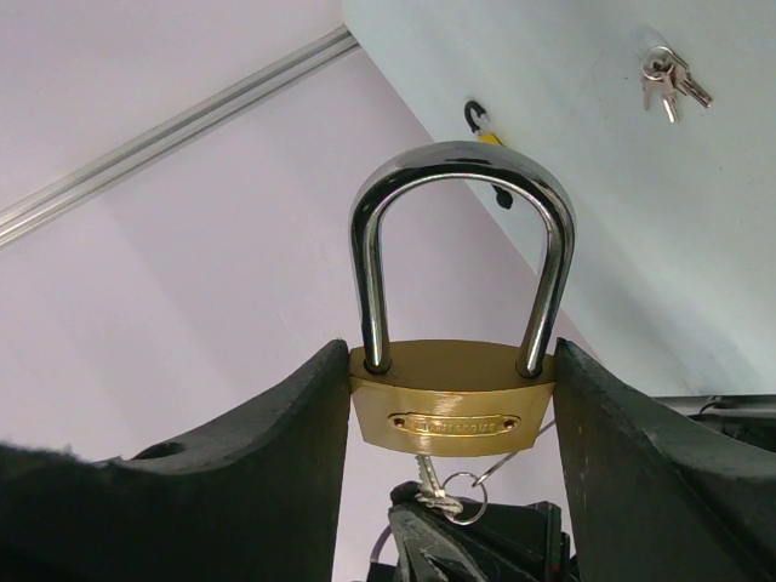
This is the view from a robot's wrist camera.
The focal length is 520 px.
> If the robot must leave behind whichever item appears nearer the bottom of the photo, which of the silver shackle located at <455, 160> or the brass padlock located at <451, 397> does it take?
the silver shackle
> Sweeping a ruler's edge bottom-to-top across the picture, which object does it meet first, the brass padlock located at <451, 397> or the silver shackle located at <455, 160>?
the brass padlock
